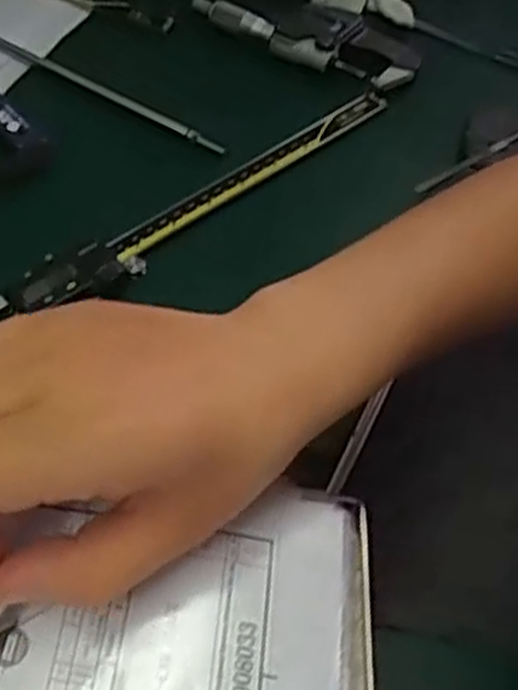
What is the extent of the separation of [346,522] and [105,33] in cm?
41.0

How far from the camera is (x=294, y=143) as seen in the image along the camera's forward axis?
0.52 m

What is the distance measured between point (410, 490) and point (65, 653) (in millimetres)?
191

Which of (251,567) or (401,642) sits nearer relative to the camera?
(251,567)

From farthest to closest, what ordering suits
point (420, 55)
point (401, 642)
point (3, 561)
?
point (420, 55), point (401, 642), point (3, 561)

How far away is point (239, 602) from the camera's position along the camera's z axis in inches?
10.61

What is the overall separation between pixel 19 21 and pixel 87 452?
0.44m

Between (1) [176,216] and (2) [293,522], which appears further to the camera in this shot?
(1) [176,216]

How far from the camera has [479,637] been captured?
0.37 meters

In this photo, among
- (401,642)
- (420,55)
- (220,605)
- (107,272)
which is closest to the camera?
(220,605)

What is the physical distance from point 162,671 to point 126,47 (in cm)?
43.3

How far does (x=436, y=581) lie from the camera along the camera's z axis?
15.08 inches

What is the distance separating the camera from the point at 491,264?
30.3cm

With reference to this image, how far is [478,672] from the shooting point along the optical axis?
1.212 ft

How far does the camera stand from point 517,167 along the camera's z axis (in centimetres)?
35.7

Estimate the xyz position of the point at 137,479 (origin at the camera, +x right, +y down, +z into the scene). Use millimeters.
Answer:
(-33, 36, 234)

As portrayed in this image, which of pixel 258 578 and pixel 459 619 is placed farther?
pixel 459 619

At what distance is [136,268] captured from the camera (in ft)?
1.51

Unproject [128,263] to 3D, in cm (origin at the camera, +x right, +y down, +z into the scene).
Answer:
(-7.0, -4.4, 45.9)

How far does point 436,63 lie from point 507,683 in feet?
1.24

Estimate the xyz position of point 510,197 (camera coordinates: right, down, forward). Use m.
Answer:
(0.097, -0.057, 0.334)

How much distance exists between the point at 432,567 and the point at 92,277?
0.712 feet

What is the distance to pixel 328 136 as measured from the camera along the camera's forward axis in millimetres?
525
